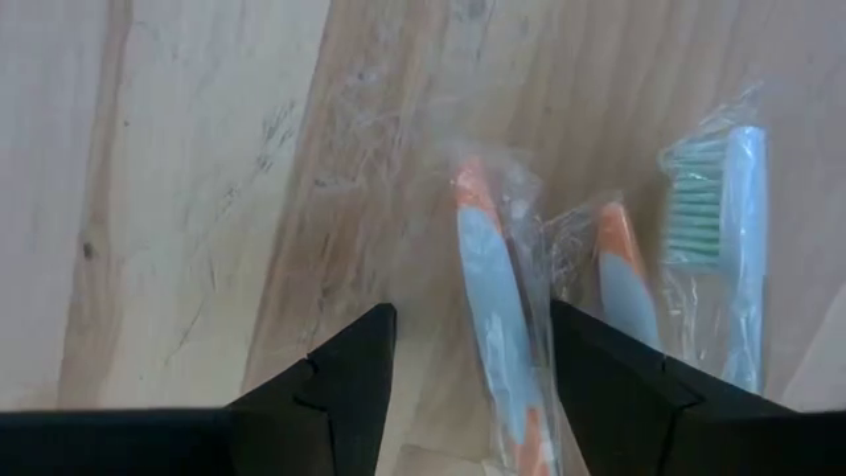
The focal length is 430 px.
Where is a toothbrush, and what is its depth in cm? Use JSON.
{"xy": [500, 328], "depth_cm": 10.8}
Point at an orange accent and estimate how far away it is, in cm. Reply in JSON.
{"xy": [617, 242], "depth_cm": 10.3}
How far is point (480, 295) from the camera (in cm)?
10.7
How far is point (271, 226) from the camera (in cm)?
10.6
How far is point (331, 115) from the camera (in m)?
0.10
